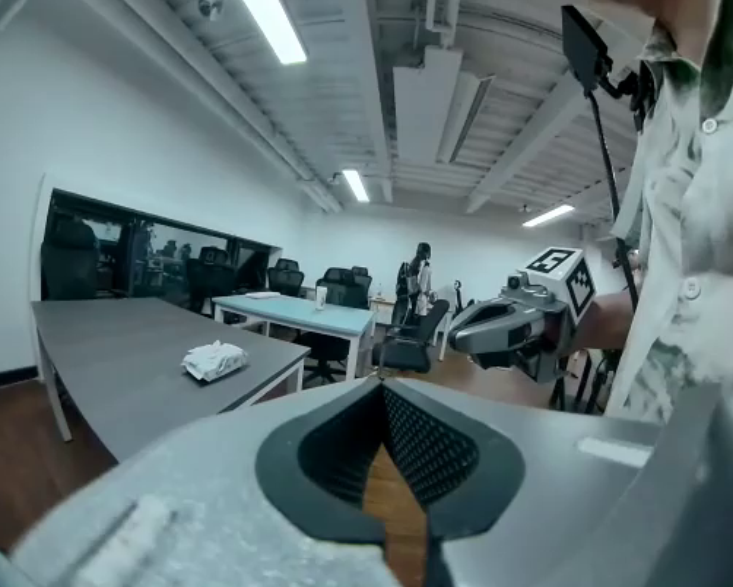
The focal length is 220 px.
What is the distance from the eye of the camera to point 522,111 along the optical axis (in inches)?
56.44

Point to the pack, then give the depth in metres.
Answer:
[213,362], 0.537 metres

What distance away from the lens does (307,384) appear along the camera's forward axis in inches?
77.68

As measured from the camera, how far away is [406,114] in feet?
5.234

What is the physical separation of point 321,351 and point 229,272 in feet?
3.766

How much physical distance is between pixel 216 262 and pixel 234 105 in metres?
1.404

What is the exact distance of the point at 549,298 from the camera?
8.32 inches

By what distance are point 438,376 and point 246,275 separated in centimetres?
332.6

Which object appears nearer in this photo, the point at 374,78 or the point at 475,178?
the point at 374,78

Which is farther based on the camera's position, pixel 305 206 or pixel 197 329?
pixel 305 206

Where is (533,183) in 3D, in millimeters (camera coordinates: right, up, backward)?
(2651, 1706, -2702)

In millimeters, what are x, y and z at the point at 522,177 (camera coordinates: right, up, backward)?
(2372, 1735, -2640)

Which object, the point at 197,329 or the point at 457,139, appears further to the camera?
the point at 457,139

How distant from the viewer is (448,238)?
13.217 ft

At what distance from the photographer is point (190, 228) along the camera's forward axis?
6.685ft

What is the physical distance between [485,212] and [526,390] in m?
3.328

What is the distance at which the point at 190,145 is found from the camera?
5.229 ft

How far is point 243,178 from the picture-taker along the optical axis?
248.7 centimetres
